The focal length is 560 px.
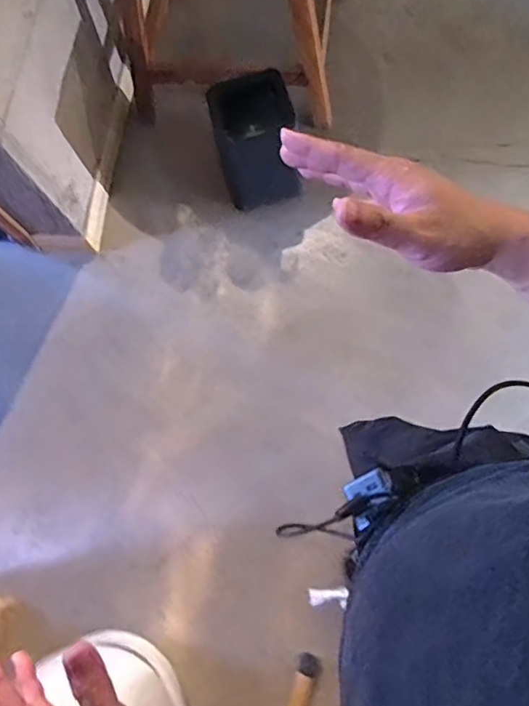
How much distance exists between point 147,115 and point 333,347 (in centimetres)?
96.9

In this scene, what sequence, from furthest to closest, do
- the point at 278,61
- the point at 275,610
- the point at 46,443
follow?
1. the point at 278,61
2. the point at 46,443
3. the point at 275,610

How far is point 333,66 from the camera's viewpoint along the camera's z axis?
1841 millimetres

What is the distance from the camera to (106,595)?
1404 millimetres

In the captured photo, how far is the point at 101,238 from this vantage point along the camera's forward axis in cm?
172.0

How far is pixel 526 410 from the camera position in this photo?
1488mm

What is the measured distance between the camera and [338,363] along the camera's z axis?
1564 millimetres

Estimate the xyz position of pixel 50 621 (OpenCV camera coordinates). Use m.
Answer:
(-0.505, 0.626, 1.362)

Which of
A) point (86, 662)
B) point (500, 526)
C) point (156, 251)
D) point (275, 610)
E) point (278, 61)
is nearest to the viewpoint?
point (500, 526)

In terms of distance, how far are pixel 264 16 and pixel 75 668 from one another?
2059mm

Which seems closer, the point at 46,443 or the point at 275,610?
the point at 275,610

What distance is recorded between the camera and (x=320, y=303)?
1560 mm

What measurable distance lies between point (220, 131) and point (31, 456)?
1.035 metres

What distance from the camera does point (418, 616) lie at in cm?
32.6

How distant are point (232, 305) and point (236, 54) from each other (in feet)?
3.439

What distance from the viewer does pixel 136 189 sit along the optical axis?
1815 millimetres

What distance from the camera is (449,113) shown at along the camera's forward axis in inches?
72.13

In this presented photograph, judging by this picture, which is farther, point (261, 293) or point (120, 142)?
point (120, 142)

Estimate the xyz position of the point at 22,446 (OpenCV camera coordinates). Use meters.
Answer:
(-0.658, 0.250, 1.536)

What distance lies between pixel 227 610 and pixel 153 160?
4.468ft

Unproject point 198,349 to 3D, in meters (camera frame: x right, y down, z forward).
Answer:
(-0.195, -0.015, 1.629)

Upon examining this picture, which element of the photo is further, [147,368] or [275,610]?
[147,368]

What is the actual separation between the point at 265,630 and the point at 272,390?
0.591 m
